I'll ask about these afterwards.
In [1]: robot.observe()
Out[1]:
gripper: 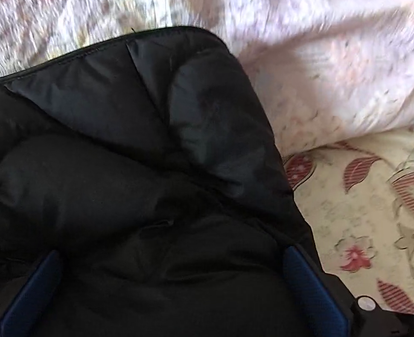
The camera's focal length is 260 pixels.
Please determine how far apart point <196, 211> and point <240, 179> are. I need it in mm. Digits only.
23
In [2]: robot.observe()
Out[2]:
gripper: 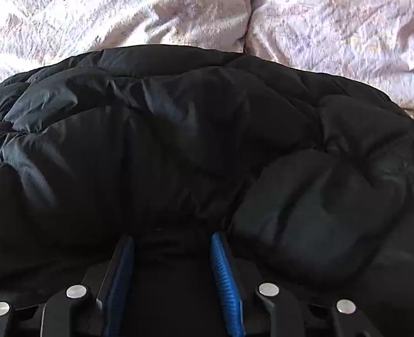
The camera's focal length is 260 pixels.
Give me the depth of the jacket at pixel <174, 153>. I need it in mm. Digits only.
130
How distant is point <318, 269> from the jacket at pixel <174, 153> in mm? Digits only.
89
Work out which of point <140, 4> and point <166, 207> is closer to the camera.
point <166, 207>
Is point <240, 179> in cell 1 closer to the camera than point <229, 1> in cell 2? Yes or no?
Yes
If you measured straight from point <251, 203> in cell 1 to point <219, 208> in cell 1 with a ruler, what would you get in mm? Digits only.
14
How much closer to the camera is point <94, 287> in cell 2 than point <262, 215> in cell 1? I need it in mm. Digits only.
39
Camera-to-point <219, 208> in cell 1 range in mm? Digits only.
117
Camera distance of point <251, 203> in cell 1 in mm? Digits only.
114
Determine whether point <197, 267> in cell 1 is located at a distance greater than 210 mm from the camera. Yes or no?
No
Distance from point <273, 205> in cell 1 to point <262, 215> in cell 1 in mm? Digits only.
7
